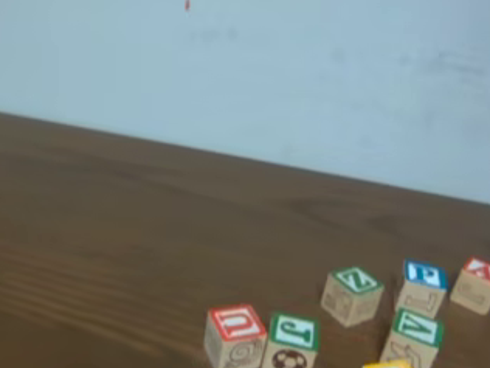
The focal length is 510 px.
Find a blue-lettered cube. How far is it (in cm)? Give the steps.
Pixel: (424, 291)
Edge pixels: (404, 285), (443, 294)
Size in the image = sqrt((443 - 404)^2 + (294 - 285)^2) = 40 px
Real size ≈ 2.9 cm
Depth = focal length * real size / size in the image = 510 * 2.9 / 40 = 37.0 cm
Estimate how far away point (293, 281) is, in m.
0.413
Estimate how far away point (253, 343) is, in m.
0.312
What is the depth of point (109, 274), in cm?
40.1
